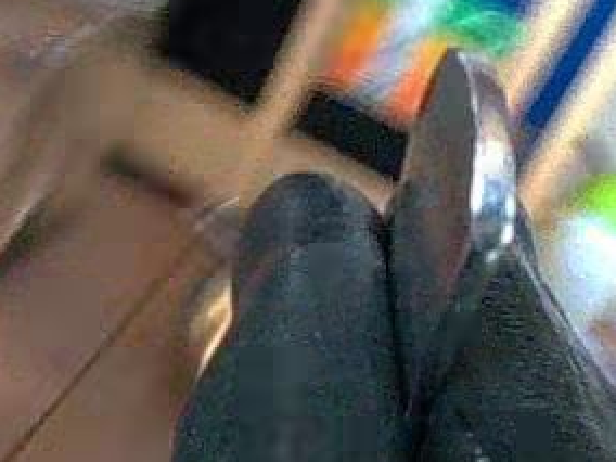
- What distance separates the spot at (352, 3) from the camera? No need to be exact.
- 364 millimetres
- From where this photo was taken, how far away is the spot at (7, 391)? No need to be exact.
- 282 millimetres
- Depth ordering question: the spot at (217, 358) in front of the spot at (398, 74) relative to the camera? Return a boolean.
- true
- What's the z-distance of the spot at (376, 57) from the camera? No need to be exact.
- 371 millimetres
